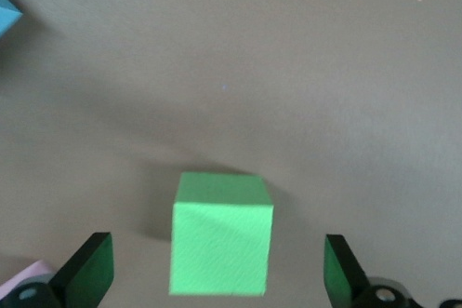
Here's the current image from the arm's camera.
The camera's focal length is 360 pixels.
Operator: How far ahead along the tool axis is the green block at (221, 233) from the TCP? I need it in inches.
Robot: about 2.1in
